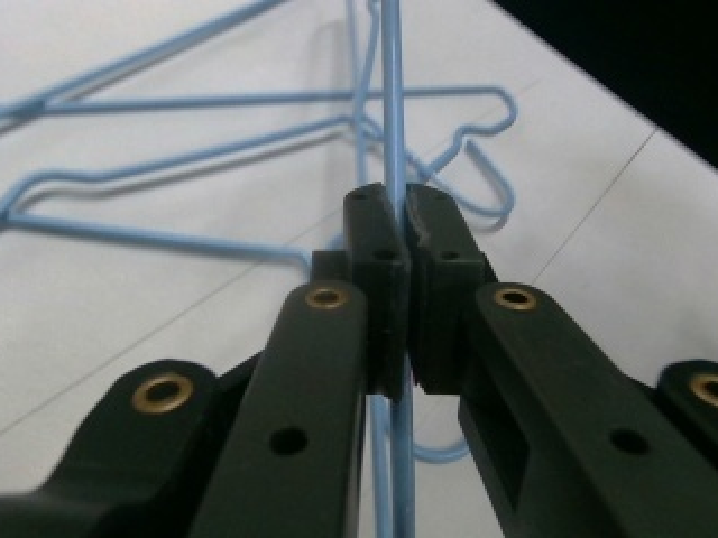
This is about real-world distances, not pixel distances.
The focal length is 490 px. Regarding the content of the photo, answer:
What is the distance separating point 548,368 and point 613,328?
8.72 inches

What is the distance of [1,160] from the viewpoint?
0.190 meters

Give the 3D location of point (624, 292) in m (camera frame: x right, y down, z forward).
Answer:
(0.151, 0.013, 0.275)

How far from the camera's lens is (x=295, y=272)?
0.684ft

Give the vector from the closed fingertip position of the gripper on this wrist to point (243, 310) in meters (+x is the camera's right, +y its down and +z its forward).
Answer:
(-0.050, 0.021, 0.083)

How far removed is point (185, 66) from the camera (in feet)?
0.833

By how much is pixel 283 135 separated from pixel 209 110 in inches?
1.52

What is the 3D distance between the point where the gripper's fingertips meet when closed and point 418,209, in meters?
0.012

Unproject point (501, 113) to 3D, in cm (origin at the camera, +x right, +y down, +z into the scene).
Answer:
(9.8, -10.7, 33.4)

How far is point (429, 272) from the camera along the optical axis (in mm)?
88

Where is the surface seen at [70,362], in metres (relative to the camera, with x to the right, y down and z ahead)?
(-0.095, 0.031, 0.160)

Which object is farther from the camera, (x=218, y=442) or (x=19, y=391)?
(x=19, y=391)

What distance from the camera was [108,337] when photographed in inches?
6.60

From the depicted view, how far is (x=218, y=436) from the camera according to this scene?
6.5 centimetres

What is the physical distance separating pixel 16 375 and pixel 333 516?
15.0cm

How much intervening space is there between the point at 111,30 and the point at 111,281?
0.495 ft

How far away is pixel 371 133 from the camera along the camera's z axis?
274 millimetres

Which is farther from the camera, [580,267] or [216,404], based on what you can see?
[580,267]

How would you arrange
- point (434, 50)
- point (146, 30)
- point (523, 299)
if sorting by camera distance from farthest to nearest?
point (434, 50) → point (146, 30) → point (523, 299)

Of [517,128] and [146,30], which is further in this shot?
[517,128]

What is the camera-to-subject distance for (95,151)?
0.679 feet

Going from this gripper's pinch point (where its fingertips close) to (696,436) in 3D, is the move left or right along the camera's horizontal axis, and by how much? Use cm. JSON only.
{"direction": "right", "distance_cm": 3.5}

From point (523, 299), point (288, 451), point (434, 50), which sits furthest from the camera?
point (434, 50)

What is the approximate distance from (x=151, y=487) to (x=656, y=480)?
0.051 meters

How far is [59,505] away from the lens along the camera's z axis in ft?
0.149

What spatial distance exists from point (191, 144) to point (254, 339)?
4.01 inches

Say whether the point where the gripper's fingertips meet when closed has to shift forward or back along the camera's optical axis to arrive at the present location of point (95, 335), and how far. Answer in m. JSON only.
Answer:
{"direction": "forward", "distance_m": 0.059}
